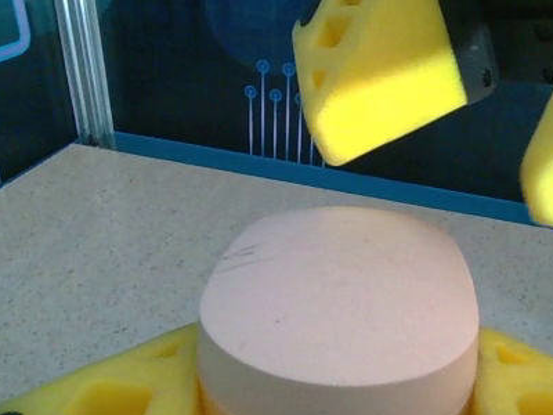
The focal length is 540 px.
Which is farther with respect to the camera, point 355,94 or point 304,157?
point 304,157

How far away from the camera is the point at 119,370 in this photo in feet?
0.244

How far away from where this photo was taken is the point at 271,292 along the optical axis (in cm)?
7.3

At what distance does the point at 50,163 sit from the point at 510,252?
597mm

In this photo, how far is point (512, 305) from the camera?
19.92 inches

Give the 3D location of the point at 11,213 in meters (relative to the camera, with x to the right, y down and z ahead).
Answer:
(-0.303, 0.006, 0.649)

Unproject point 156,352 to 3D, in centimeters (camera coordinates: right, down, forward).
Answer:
(-1.7, 2.0, 7.9)

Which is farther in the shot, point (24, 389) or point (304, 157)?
point (304, 157)

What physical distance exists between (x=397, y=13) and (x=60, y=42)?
73.7cm

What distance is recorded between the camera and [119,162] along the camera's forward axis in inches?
29.70

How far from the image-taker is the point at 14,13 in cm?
68.4

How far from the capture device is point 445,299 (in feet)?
0.231

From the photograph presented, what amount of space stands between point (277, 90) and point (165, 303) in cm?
33.6

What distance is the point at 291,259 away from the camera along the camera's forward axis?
0.259ft

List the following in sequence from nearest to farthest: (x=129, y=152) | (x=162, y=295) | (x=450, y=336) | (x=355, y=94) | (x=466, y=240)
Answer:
(x=450, y=336) < (x=355, y=94) < (x=162, y=295) < (x=466, y=240) < (x=129, y=152)

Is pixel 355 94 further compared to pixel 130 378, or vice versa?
pixel 355 94

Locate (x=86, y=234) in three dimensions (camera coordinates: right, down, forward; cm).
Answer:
(-20.6, 2.8, 61.3)

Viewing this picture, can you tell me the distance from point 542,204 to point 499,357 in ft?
0.086

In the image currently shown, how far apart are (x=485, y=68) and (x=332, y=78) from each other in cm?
6.7

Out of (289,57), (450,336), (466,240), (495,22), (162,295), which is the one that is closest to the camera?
(450,336)

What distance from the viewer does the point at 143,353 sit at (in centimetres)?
7.9

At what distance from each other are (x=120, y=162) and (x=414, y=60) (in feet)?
2.181

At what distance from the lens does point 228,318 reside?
2.72 inches
